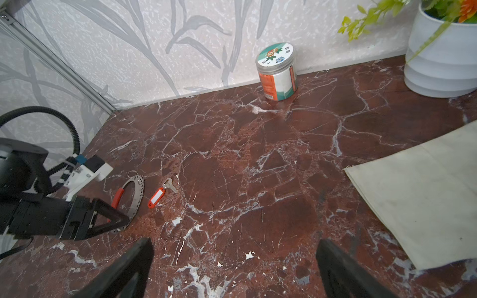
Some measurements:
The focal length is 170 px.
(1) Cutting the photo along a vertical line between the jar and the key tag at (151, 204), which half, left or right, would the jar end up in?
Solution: right
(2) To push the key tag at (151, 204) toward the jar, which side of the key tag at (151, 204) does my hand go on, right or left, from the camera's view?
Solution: left
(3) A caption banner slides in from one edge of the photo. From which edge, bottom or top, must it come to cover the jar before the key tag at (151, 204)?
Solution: top
